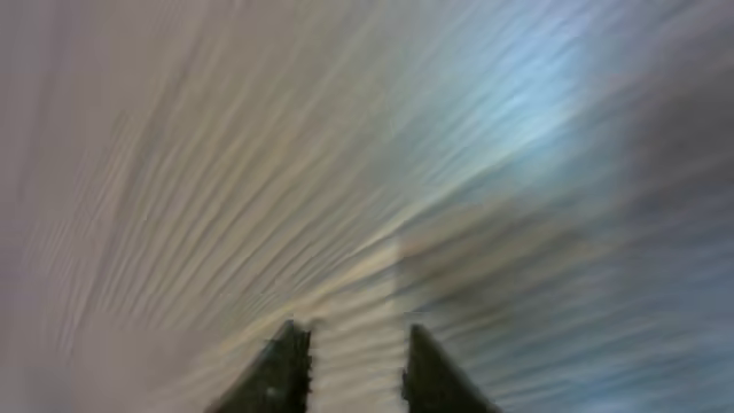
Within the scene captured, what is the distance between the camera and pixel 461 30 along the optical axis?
0.11 metres

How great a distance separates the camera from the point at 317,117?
0.14 meters

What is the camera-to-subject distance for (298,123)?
0.15 metres

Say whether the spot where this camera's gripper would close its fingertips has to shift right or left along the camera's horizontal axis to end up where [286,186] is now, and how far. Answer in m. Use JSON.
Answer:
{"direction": "left", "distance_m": 0.033}

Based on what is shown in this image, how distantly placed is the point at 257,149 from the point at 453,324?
0.350 feet

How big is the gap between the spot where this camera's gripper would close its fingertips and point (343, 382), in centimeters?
8.5

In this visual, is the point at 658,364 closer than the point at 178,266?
Yes

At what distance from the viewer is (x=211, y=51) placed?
0.16m

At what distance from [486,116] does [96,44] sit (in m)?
0.22

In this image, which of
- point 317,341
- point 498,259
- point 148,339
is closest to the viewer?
point 498,259

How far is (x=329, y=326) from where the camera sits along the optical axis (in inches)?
6.41

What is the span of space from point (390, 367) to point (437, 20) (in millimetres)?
128

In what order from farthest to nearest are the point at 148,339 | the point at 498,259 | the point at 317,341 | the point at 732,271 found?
the point at 148,339, the point at 317,341, the point at 498,259, the point at 732,271

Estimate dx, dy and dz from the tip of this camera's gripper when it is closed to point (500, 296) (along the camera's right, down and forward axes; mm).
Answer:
(44, -5, 25)

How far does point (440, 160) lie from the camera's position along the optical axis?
0.12 m

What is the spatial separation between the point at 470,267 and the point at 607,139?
0.178 feet

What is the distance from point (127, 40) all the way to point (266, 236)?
0.430 ft

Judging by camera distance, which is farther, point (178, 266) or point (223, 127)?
point (178, 266)

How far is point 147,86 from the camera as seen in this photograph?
0.19m

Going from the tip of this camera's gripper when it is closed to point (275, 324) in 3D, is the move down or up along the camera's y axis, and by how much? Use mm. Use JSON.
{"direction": "down", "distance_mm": 24}

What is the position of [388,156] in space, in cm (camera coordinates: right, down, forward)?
(0.8, -1.7, 13.0)

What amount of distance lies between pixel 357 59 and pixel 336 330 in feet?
0.36

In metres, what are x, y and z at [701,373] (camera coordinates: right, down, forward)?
(0.088, 0.044, 0.096)

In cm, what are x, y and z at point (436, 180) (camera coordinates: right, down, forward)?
(2.4, -0.8, 12.2)

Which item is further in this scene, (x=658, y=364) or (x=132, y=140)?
(x=132, y=140)

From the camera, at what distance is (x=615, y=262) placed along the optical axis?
10.1 cm

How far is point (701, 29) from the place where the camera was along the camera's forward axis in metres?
0.08
